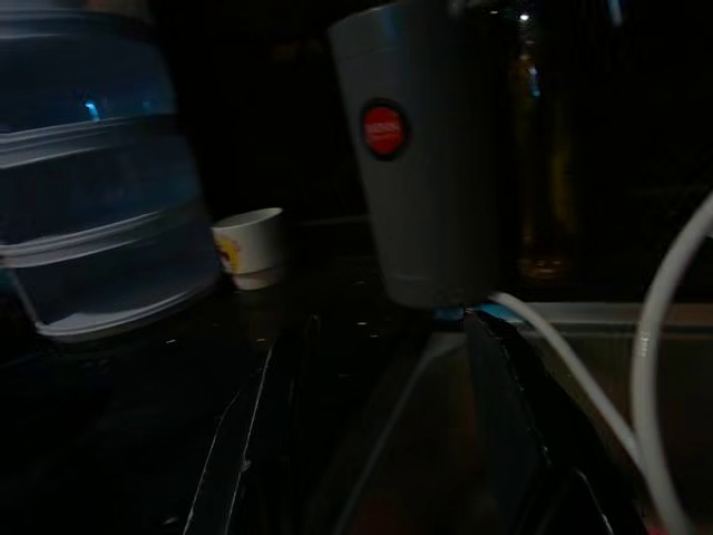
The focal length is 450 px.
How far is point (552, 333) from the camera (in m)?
0.370
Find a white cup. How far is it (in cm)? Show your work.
Location: (248, 239)
Edge pixels: (221, 257), (285, 243)
Apparent size = √((285 - 221)² + (257 - 243)²) = 66 px
Physical size ≈ 7.9 cm
Depth = focal length · physical size / apparent size = 450 · 7.9 / 66 = 53.9 cm
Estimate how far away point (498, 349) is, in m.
0.084
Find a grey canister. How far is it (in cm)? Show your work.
Location: (414, 94)
Edge pixels: (359, 168), (491, 140)
Apparent size = √((491 - 359)² + (168 - 140)²) = 135 px
Physical size ≈ 11.1 cm
Depth = focal length · physical size / apparent size = 450 · 11.1 / 135 = 37.0 cm
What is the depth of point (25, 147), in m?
0.444
